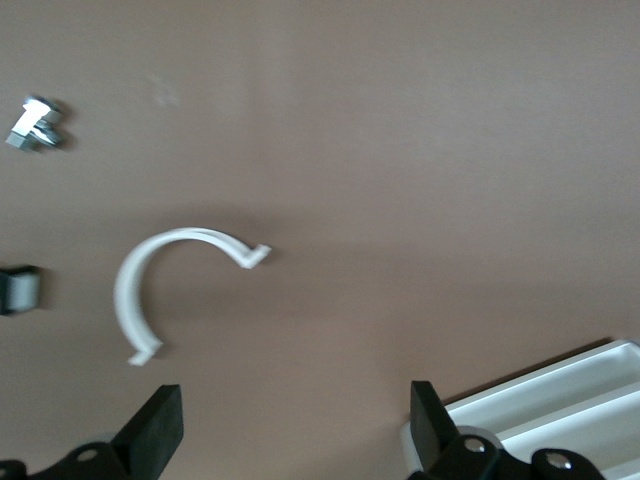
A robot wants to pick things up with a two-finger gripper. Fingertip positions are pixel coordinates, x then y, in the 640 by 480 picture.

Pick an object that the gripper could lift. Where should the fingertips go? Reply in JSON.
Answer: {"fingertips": [[138, 236], [160, 259]]}

